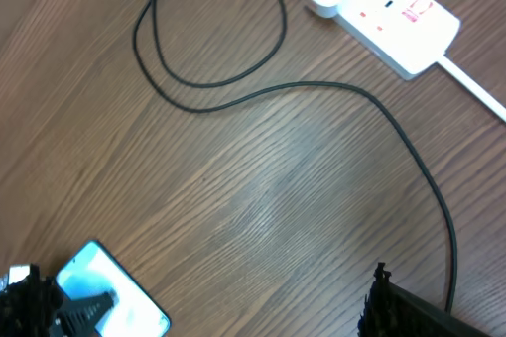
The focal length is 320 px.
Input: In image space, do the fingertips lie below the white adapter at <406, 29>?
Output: yes
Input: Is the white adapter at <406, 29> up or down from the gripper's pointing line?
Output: up
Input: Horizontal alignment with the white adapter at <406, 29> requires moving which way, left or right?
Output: right
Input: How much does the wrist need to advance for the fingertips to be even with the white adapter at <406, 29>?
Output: 27.8 cm
